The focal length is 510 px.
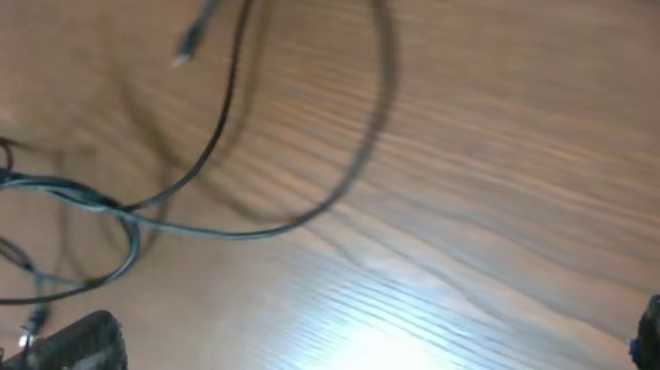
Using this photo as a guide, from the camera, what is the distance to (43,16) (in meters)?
0.470

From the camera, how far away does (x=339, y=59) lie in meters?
0.342

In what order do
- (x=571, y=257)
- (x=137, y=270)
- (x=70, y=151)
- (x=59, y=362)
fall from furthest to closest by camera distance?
(x=70, y=151) → (x=137, y=270) → (x=571, y=257) → (x=59, y=362)

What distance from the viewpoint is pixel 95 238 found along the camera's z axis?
44.3cm

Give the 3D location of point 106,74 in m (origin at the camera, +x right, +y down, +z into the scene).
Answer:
(-0.185, -0.092, 0.436)

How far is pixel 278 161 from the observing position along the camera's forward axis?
36.3 centimetres

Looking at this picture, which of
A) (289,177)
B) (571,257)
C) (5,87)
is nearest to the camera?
(571,257)

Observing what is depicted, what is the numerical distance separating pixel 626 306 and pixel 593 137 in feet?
0.307

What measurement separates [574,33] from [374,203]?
6.17 inches

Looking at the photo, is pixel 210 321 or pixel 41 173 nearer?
pixel 210 321

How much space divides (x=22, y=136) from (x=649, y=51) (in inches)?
19.81

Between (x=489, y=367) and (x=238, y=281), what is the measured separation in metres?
0.183

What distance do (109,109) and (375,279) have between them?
266 millimetres

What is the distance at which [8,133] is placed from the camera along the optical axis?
1.611ft

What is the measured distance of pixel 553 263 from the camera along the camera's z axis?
284 mm

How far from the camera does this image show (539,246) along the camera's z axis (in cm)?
28.7

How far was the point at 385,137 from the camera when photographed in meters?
0.328

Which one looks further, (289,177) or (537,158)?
(289,177)

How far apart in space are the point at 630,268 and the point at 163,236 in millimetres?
326

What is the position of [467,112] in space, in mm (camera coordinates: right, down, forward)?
(84, -44, 304)

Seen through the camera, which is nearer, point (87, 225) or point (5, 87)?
point (87, 225)

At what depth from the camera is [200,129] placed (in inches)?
15.47

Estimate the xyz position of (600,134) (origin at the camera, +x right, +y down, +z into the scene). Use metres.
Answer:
(0.151, -0.028, 0.272)
